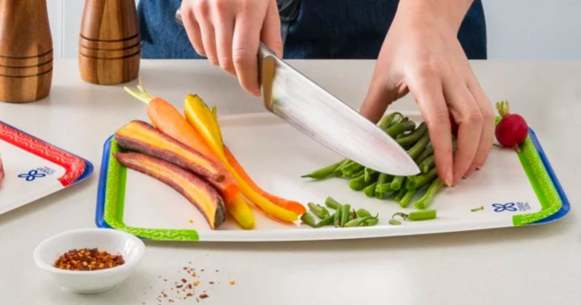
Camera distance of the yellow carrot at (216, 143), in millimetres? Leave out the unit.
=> 1629
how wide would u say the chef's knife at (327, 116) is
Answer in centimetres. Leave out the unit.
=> 4.8
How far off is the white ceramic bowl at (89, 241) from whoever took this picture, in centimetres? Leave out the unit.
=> 141.8
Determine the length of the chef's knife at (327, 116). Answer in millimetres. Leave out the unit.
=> 295
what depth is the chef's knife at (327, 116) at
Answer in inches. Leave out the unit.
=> 62.0
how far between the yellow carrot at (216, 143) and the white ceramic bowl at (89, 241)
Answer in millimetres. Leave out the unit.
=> 254
